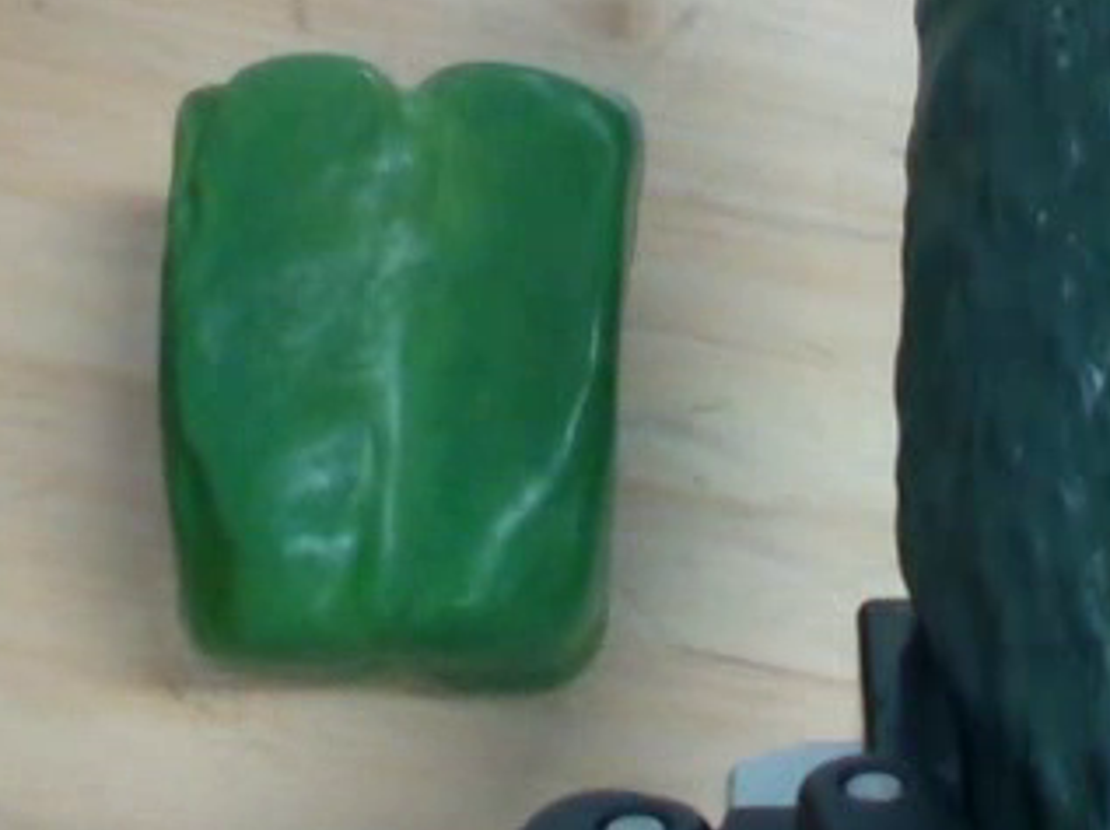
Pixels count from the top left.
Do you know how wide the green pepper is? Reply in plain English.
The real width of the green pepper is roughly 6 centimeters.

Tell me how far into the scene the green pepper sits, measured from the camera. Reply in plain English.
The green pepper is at a depth of 26 centimeters.

